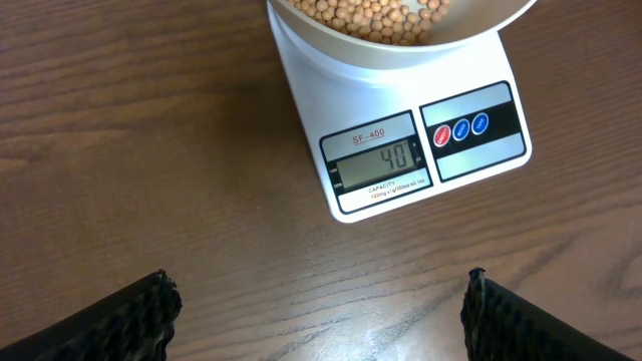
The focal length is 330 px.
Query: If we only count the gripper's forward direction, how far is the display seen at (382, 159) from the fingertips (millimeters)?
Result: Approximately 136 millimeters
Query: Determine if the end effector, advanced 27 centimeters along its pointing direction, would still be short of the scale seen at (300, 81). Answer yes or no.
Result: No
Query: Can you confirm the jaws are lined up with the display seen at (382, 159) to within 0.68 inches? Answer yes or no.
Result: No
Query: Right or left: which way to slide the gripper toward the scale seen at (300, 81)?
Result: Left
